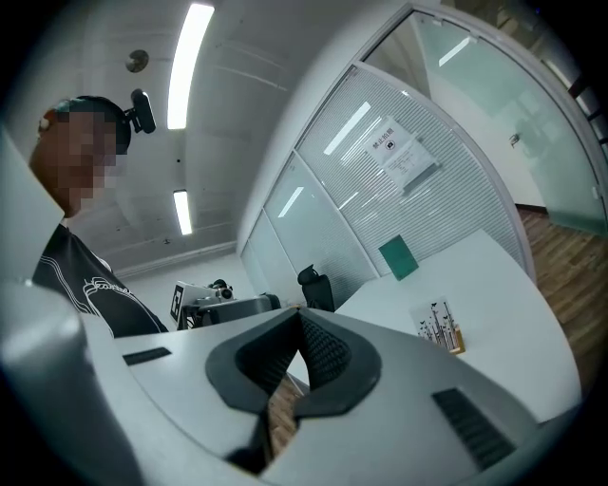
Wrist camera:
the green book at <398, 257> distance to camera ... 82 cm.
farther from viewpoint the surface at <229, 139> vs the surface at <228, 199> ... The surface at <228, 199>.
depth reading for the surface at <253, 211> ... 265 cm.
